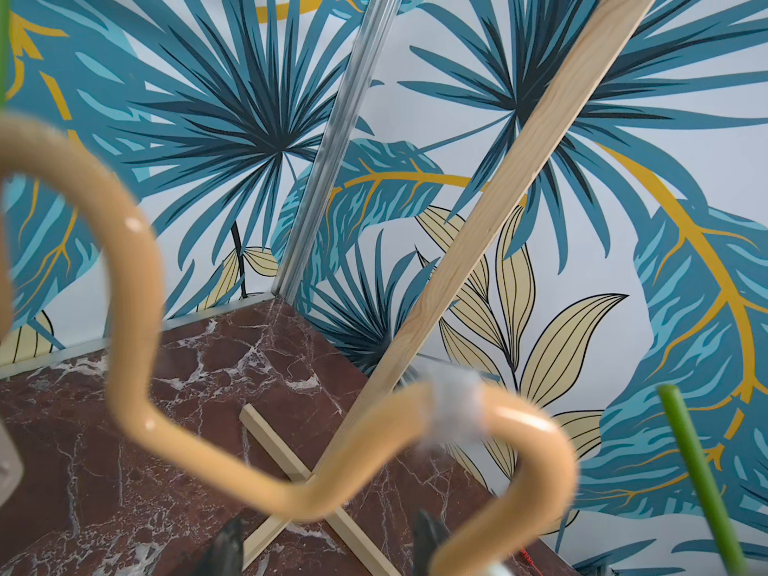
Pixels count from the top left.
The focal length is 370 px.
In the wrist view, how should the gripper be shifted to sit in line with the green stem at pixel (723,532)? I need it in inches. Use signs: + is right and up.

+4.0, +0.0

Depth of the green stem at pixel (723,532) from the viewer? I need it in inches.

3.7

